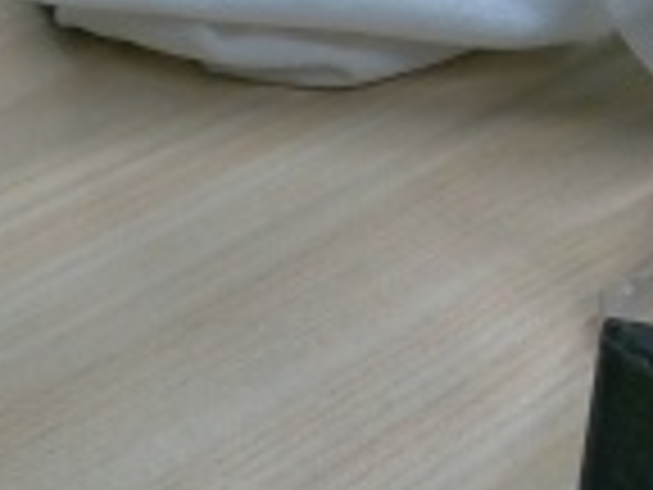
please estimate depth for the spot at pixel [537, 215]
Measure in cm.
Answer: Around 19.8cm
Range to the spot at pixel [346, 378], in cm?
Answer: Around 16.6cm
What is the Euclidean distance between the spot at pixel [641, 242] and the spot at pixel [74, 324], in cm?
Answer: Around 9.9cm
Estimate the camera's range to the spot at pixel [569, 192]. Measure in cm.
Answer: Around 20.3cm
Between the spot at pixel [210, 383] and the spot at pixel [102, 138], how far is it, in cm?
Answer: Around 6.1cm
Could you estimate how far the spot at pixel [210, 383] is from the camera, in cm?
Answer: Around 16.1cm
